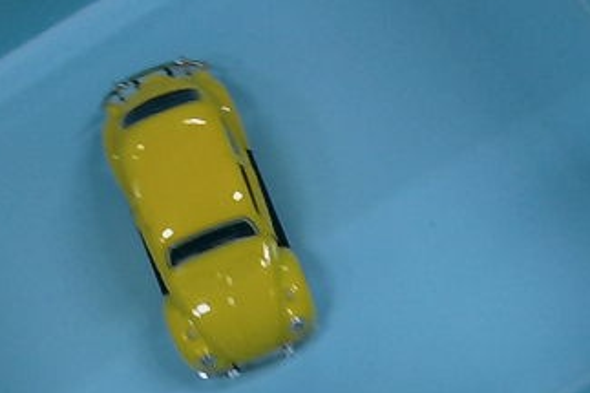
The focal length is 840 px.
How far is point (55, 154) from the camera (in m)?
0.32
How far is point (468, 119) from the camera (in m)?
0.31
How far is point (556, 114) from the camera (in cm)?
30.9
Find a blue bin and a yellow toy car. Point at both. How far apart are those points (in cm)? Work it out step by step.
Blue bin: pixel (563, 95), depth ≈ 31.0 cm
Yellow toy car: pixel (238, 300), depth ≈ 27.0 cm
Offset in the image plane ≈ 13.8 cm
Depth offset = 31.0 − 27.0 = 4.0 cm
Distance = √(offset in the image plane² + depth offset²) = √(13.8² + 4.0²) = 14.4 cm
